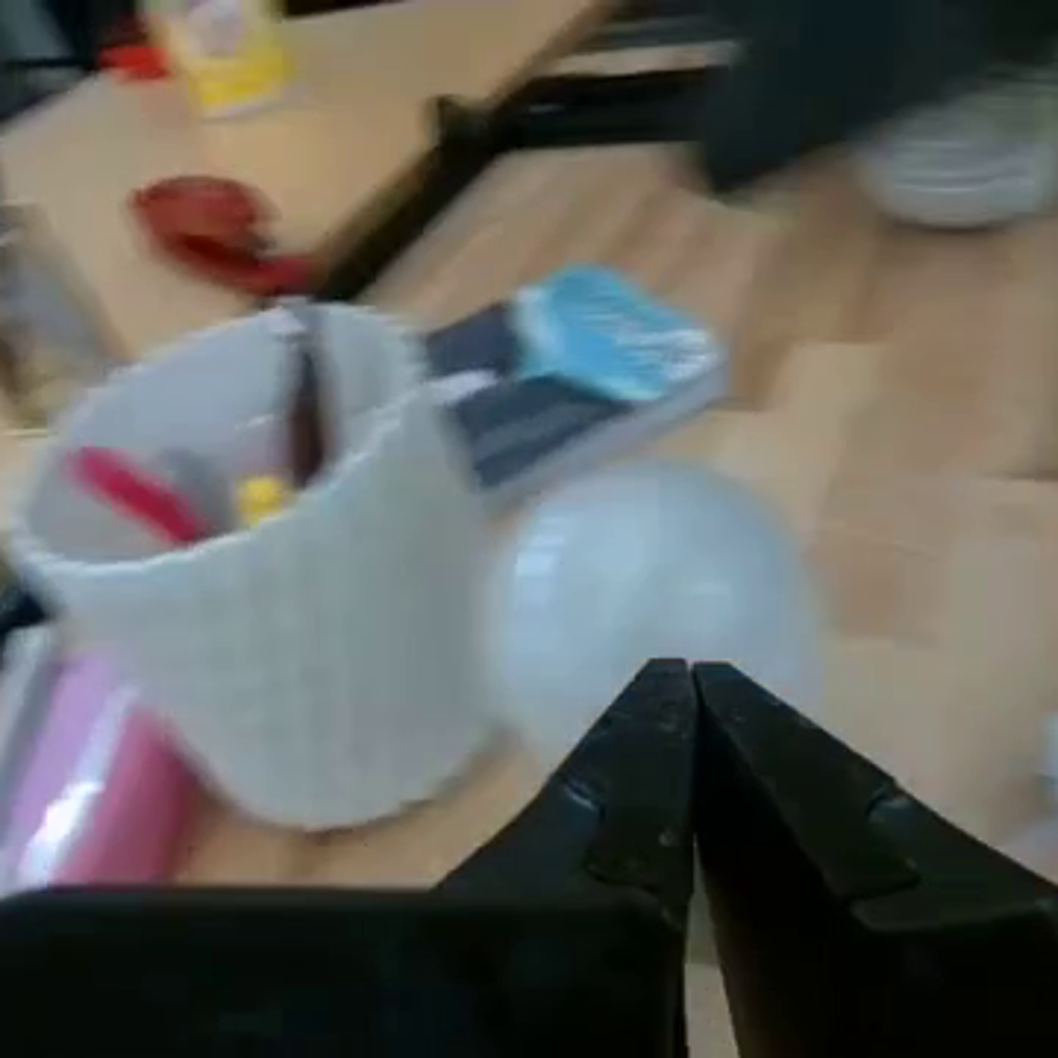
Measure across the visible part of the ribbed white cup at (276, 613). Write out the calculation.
True size ≈ 15.7 cm
Endpoints: (174, 344), (356, 822)
Size in the image = sqrt((356 - 174)^2 + (822 - 344)^2) = 511 px
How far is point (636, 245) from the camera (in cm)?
52.9
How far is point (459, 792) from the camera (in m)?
0.296
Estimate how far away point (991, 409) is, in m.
0.362
